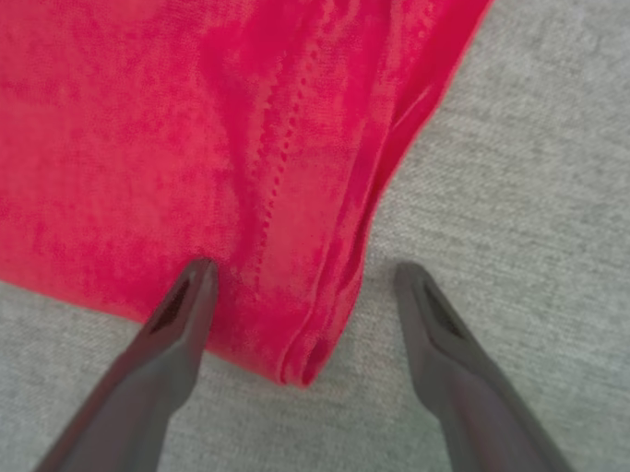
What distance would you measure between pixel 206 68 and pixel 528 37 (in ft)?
0.20

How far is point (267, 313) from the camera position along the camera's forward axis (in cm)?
9.8

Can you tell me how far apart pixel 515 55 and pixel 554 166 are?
23mm

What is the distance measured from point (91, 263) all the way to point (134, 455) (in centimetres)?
4.9

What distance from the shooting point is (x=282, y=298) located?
9.7cm

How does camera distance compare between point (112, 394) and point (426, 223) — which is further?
point (426, 223)

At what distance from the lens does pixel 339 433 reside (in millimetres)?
107

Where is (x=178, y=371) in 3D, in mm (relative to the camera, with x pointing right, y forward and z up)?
(-24, 79, -24)

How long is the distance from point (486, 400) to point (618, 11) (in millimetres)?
75

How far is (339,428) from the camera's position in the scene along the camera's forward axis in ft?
0.35

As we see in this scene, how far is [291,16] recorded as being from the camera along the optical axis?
0.278 feet

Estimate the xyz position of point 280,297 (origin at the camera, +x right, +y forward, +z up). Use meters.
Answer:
(-0.007, 0.097, -0.013)

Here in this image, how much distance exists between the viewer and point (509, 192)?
9.2cm

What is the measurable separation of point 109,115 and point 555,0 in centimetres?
9.0

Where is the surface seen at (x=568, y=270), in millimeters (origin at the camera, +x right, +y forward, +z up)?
(51, 95, -7)

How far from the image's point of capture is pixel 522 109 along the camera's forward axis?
89mm

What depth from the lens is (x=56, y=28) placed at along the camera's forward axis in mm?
88

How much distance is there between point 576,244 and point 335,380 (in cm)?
5.8

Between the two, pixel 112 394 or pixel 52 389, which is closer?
pixel 112 394

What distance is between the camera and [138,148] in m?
0.09
